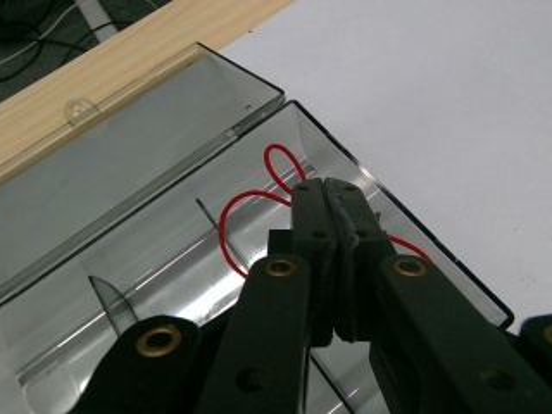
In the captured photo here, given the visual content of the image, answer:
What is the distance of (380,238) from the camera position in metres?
0.084

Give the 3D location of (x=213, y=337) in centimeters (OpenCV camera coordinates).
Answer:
(-1.1, 2.3, 6.6)

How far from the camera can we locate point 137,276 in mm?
187

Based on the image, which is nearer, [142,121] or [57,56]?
[142,121]

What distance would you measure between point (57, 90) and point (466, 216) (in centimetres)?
28.7

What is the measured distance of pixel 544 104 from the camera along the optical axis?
0.197 meters

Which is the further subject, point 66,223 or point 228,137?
point 66,223

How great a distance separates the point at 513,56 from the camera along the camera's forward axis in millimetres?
212

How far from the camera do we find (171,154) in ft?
0.631

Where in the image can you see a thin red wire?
(223, 230)

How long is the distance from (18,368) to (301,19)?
254 mm

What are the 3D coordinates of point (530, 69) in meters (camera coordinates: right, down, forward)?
(0.147, -0.079, 0.207)

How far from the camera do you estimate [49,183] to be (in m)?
0.222

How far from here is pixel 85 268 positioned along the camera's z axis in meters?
0.167

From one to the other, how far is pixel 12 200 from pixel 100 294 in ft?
0.333

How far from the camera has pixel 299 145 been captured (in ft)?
0.635

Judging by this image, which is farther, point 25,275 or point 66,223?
point 66,223

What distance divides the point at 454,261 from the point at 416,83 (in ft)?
0.418
